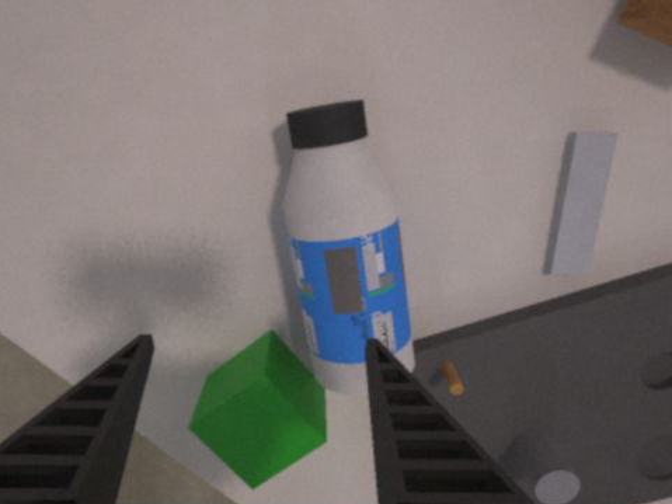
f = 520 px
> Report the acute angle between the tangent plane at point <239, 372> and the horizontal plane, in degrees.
90
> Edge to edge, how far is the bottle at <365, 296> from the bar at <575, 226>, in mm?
70
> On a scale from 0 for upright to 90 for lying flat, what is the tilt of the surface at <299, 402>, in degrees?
1
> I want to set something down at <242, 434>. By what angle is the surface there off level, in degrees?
0
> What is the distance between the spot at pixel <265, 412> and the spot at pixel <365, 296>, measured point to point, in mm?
68
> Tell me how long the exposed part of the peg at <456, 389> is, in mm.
20
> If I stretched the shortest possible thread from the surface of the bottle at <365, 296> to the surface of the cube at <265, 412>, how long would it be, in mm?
10
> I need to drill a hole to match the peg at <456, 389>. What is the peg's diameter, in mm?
6
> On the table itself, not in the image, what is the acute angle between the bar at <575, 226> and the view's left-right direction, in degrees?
88
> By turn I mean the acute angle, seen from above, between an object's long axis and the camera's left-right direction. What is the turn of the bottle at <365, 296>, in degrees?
81
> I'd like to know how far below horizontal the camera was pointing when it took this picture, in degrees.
71
